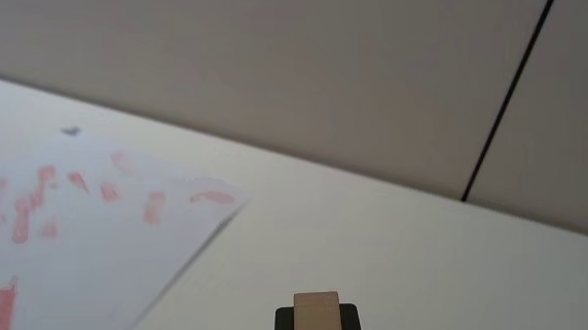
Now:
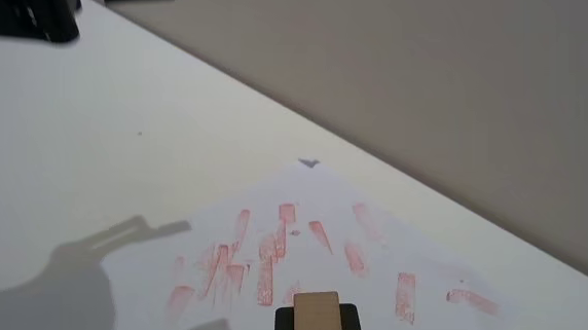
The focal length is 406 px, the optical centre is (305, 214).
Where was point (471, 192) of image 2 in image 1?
[216, 124]
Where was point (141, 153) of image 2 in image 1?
out of view
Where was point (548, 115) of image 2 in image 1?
[235, 44]
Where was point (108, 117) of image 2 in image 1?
out of view
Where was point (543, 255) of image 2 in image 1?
[276, 157]
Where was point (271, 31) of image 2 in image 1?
[9, 23]
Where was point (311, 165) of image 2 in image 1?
[73, 133]
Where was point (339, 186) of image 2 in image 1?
[99, 144]
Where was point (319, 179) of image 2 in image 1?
[79, 142]
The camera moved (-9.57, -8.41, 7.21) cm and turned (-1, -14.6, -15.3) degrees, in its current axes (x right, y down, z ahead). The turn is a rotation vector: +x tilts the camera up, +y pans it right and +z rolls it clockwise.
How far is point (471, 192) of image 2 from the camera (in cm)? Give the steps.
Same point in image 1: (216, 124)
Lens distortion: small
Without the rotation = (216, 124) rotated by (1, 14.6, 15.3) degrees = (347, 112)
Parallax in x = 347 - 471 = -124 px
Pixels from centre = 347 - 305 = 42 px
Depth = (focal length * move right - pixels from centre * move ahead) / parallax = (406 * (-9.57) - 42 * 7.21) / (-124) = (-3885.42 - 302.82) / (-124) = -4188.24 / (-124) = 33.8 cm
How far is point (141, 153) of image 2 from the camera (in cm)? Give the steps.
Same point in image 1: out of view, so can't triangulate
Estimated depth: about 33.1 cm
